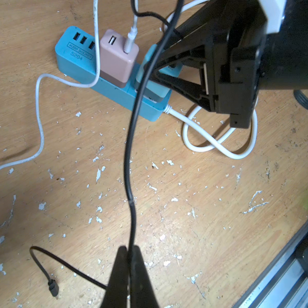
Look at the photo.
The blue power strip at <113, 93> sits 0.227 m from the camera.
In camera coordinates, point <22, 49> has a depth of 0.206 m.
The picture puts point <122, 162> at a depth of 0.228 m.
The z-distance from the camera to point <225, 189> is 0.286 m.
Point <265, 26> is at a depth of 0.113 m.
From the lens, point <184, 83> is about 0.170 m away.
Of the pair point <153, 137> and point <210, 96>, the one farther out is point <153, 137>.
